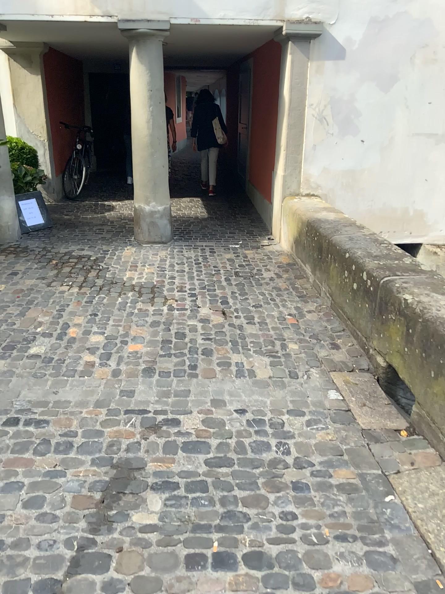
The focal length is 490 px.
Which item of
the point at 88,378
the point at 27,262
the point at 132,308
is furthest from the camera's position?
the point at 27,262

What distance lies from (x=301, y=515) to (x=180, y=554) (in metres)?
0.52

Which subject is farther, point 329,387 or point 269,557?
point 329,387

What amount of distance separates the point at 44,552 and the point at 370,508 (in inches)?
51.5

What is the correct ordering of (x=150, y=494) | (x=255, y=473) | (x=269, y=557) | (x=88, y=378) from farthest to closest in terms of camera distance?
(x=88, y=378), (x=255, y=473), (x=150, y=494), (x=269, y=557)

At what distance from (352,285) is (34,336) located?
2255 millimetres

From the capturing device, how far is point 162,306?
398cm

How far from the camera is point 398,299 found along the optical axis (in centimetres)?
279

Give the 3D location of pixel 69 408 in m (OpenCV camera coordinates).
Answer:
(-0.82, 0.63, 2.65)

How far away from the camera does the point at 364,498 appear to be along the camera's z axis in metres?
2.13

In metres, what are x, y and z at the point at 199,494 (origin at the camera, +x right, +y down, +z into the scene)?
(-0.09, 0.87, 2.10)

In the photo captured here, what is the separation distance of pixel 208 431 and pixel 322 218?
9.04 ft

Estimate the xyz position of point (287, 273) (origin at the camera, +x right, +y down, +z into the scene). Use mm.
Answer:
(642, -162, 4809)

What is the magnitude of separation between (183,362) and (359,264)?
1.37 metres

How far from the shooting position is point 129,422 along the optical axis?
2551 mm

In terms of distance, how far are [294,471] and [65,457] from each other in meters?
1.06

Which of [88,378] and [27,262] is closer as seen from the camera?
[88,378]

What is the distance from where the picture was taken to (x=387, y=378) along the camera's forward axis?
3.29 m

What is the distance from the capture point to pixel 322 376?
3.10 m

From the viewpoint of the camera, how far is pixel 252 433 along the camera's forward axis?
2.51 m

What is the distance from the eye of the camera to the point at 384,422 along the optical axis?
2684 mm

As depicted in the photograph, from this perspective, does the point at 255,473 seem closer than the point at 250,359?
Yes

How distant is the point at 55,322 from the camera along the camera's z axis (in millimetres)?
3654
